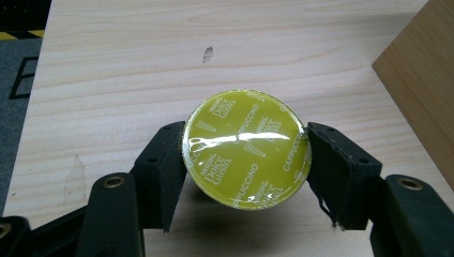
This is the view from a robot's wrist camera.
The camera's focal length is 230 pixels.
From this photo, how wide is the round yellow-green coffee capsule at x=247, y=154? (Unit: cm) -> roughly 5 cm
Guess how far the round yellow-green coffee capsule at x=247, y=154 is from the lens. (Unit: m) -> roughly 0.08 m
